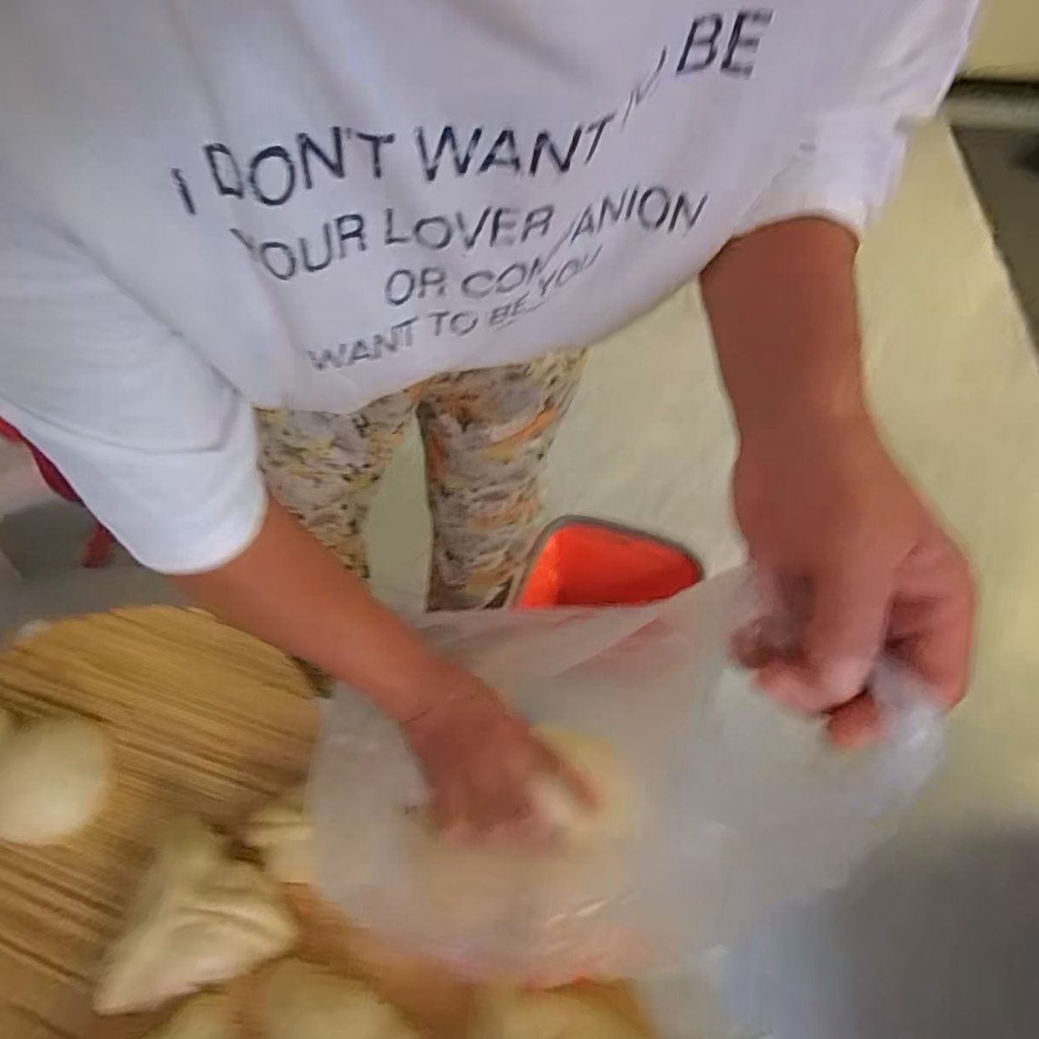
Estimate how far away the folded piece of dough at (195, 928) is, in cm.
47.1
